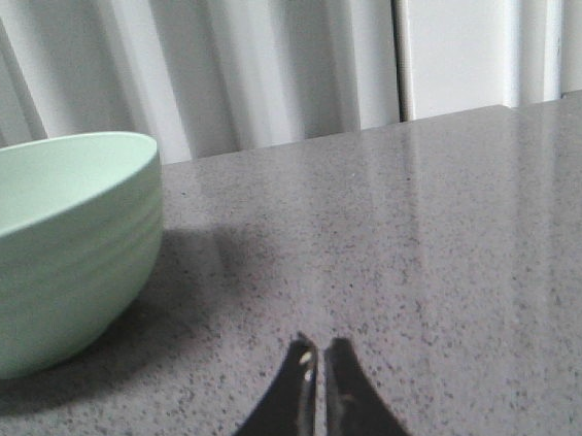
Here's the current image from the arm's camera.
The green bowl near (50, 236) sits 15.6 centimeters from the gripper's fingertips.
